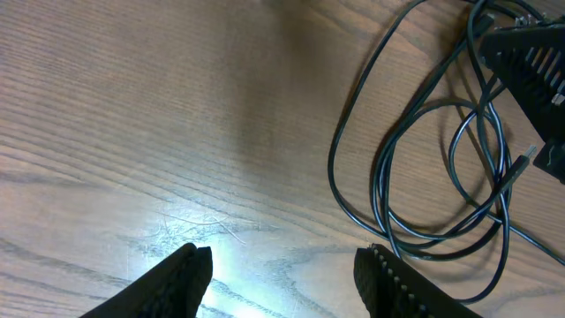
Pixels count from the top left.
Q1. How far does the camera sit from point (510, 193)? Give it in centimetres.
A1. I'd estimate 27.6 centimetres.

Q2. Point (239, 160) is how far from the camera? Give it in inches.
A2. About 9.5 inches.

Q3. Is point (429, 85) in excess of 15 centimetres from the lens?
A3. yes

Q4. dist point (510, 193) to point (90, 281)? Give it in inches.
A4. 15.1 inches or so.

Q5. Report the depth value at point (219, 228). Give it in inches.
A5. Close to 9.4 inches.

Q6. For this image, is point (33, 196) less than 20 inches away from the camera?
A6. yes

